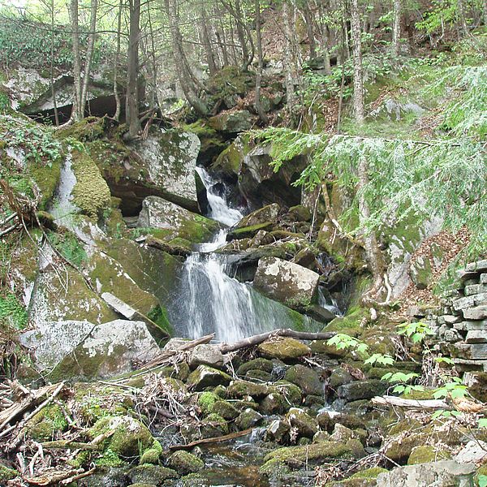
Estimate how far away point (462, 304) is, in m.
5.520
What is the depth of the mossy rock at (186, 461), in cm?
422.9
